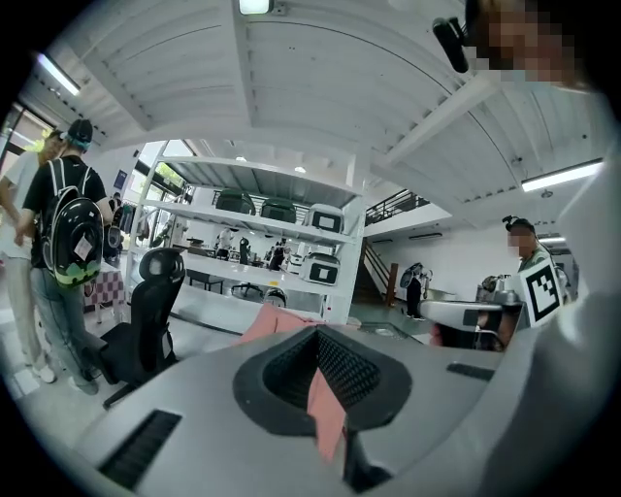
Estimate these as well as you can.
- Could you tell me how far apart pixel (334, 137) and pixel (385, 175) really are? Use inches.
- roughly 35.8 inches
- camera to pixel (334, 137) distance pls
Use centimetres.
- Depth: 167.2 centimetres.
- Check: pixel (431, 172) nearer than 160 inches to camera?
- yes
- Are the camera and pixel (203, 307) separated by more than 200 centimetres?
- no
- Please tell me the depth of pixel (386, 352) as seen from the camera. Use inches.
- It's roughly 2.5 inches from the lens.
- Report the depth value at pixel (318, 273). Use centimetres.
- 120.7 centimetres or so.
